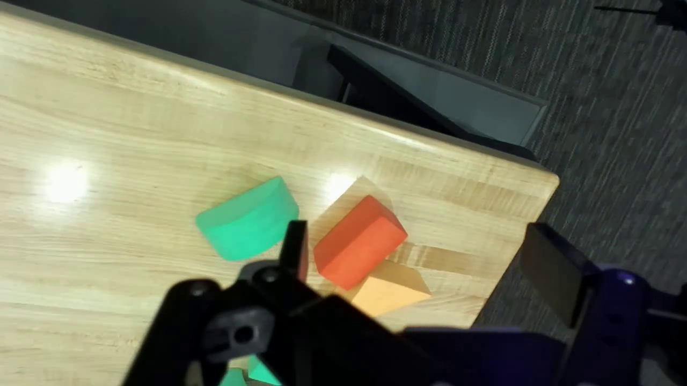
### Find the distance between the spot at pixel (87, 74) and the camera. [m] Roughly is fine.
0.27 metres

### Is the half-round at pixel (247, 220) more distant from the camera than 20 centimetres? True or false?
True

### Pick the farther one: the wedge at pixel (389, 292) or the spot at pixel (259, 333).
The wedge at pixel (389, 292)

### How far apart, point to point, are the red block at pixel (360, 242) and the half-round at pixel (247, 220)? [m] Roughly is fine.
0.10 metres

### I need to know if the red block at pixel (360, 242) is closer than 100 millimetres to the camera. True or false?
False

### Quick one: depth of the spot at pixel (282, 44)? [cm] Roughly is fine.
121 centimetres

